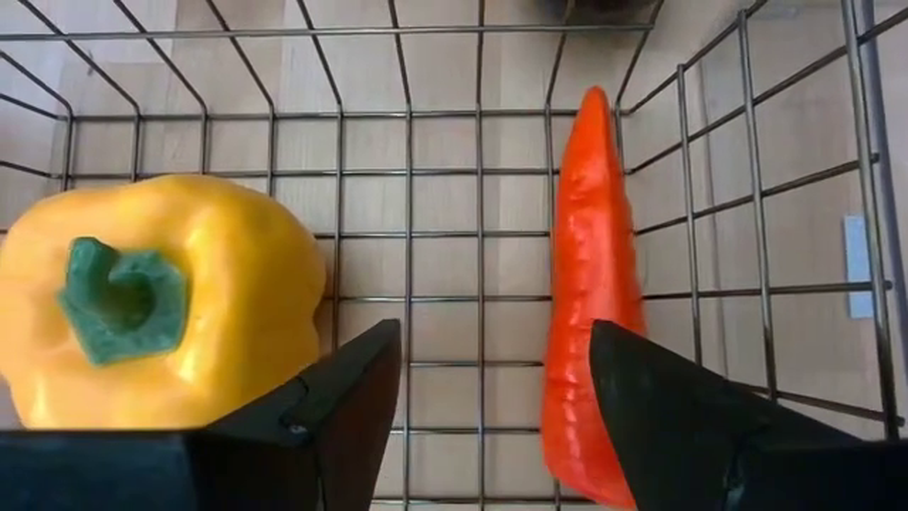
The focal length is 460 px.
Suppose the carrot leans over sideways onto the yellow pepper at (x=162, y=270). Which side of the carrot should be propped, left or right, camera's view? left
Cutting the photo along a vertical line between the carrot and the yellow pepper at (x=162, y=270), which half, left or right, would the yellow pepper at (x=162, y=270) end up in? left
